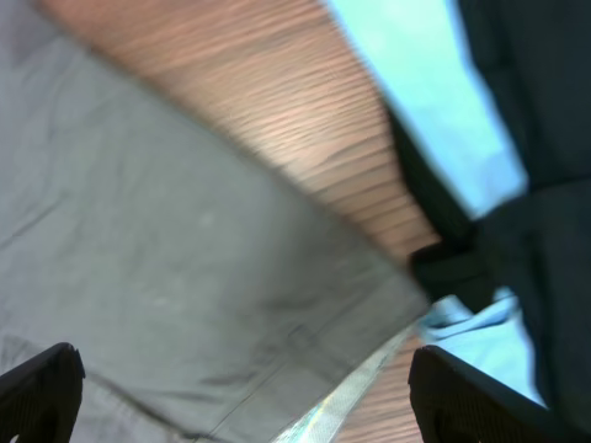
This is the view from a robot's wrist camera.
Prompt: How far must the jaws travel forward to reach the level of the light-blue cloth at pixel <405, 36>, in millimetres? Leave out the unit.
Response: 208

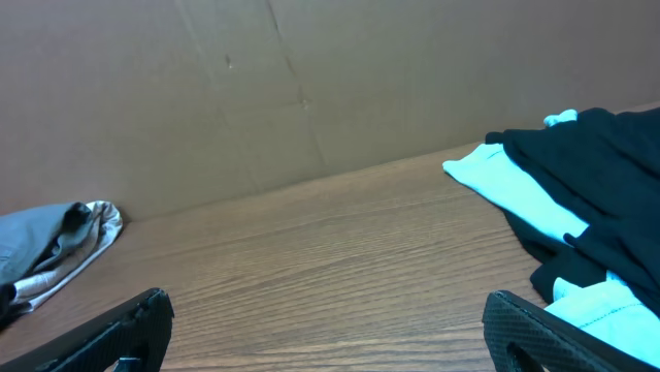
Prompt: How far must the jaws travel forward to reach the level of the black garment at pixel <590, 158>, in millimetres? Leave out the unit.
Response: 310

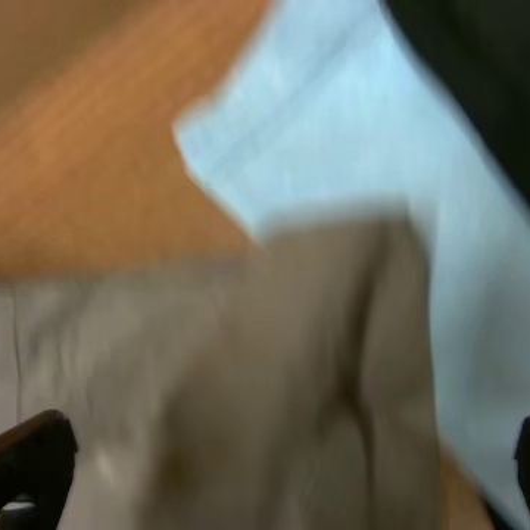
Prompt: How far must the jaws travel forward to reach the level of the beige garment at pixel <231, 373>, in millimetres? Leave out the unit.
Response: 74

